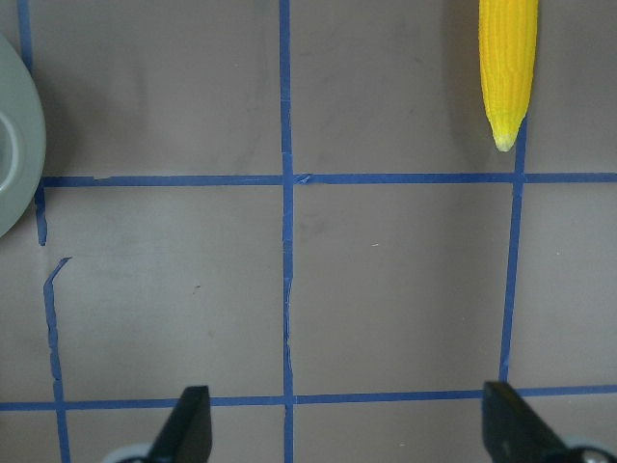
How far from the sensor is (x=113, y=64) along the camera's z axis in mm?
421

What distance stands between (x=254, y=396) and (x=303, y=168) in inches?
9.98

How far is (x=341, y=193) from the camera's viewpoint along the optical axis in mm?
453

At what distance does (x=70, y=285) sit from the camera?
0.458m

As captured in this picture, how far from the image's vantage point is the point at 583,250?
0.477m

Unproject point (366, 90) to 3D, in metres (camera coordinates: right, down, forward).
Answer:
(0.056, -0.139, 0.436)

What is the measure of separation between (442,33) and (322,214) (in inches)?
8.25

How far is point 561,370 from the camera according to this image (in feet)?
1.647

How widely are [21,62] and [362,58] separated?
30.7 centimetres

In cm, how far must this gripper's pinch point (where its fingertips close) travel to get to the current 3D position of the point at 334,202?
30.8

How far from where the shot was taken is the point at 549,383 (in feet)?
1.654

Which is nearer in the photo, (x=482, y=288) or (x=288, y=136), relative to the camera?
(x=288, y=136)

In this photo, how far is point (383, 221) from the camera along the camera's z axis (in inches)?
18.13

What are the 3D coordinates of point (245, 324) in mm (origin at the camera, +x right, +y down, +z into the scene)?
(-68, 97, 474)

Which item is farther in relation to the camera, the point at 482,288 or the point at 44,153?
the point at 482,288

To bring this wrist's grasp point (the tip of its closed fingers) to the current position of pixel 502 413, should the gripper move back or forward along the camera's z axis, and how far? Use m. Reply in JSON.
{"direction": "back", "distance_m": 0.031}

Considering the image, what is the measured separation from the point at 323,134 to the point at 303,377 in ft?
0.853

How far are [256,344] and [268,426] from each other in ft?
0.322

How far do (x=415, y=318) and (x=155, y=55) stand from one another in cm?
37.1

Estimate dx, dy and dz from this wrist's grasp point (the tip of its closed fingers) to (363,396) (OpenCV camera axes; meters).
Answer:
(0.048, 0.124, 0.336)

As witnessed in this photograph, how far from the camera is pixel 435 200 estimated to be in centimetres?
45.9

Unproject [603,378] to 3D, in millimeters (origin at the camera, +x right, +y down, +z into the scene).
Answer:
(334, 166, 506)

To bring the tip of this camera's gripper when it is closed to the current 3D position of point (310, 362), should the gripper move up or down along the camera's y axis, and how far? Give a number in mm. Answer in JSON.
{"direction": "down", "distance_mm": 82}

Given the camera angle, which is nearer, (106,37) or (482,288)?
(106,37)

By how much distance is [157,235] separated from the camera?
452mm
